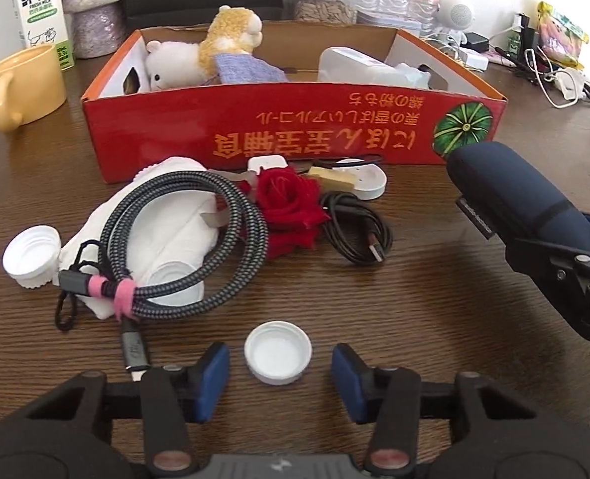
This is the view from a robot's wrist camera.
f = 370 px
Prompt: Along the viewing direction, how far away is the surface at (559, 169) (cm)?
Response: 34.3

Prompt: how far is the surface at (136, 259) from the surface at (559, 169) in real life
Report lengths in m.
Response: 0.430

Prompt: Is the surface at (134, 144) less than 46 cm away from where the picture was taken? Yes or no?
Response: yes

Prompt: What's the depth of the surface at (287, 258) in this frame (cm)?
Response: 21.5

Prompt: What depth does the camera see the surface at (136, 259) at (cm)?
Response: 19.0

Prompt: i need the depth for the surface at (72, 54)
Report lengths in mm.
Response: 520

